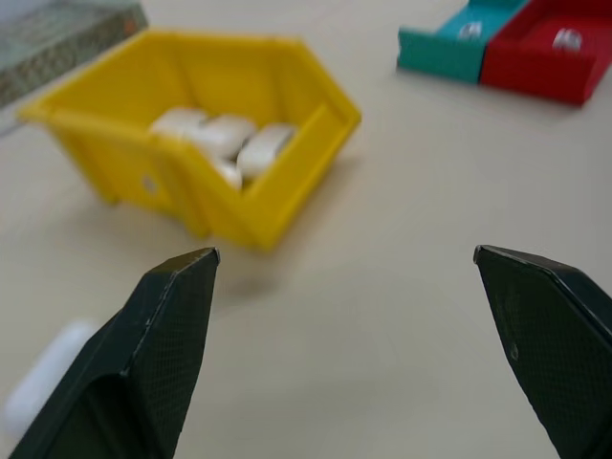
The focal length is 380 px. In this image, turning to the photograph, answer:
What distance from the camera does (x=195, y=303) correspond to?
8.2 cm

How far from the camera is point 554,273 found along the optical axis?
7.1cm

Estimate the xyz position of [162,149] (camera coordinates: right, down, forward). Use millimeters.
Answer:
(-74, -45, 199)

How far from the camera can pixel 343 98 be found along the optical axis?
26.0 centimetres

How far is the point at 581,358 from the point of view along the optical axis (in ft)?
0.207

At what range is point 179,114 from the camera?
32.8 centimetres

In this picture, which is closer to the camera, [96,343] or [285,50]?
[96,343]

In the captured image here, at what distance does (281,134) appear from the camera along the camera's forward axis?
0.285m

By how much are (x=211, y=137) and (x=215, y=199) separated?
105 mm

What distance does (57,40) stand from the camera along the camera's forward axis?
0.523 meters

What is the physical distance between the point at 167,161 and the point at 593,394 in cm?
20.2

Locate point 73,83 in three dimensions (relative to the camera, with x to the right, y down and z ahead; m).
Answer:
(-0.166, -0.109, 0.270)

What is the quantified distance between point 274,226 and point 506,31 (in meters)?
0.287

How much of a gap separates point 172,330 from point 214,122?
0.274m

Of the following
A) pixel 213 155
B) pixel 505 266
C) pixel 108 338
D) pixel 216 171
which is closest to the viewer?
pixel 108 338

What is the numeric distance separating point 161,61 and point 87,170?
4.45 inches

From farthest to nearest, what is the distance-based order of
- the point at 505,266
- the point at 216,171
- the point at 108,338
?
the point at 216,171 → the point at 505,266 → the point at 108,338

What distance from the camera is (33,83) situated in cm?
50.9

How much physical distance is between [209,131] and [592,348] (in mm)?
289

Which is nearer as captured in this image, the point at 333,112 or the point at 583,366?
the point at 583,366

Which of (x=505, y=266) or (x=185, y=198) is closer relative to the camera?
(x=505, y=266)

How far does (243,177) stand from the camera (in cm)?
28.4

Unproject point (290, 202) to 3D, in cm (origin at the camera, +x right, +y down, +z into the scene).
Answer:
(-0.8, -2.0, 23.5)
